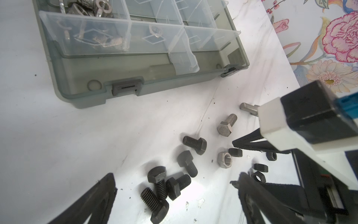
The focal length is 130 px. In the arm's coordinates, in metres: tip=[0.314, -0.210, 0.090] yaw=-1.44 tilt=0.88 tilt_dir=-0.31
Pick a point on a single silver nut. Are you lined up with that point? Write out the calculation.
Single silver nut: pixel (155, 31)
Where the gripper would land, going straight down: (148, 169)
Offset right in the image ~ -0.013 m (as if seen from straight overhead; perspective puts the point's pixel right of the landing spot)
Offset up in the image ~ 0.158 m
Image right, in the arm's axes = (cos(yaw), sin(yaw)) = (cos(-1.44), sin(-1.44)) = (0.130, -0.991)
Image up, in the arm's axes = (-sin(yaw), cos(yaw)) = (0.991, 0.130)
Move = offset right * image right + offset up * image up = -0.013 * (0.130, -0.991) + 0.158 * (0.991, 0.130) = (0.155, 0.033) m
Target = tip + move = (0.314, -0.210) + (0.155, 0.033) = (0.469, -0.177) m
Distance to move = sqrt(0.155**2 + 0.033**2) = 0.158 m
Lined up (within 0.02 m)? 0.158 >= 0.02, so no
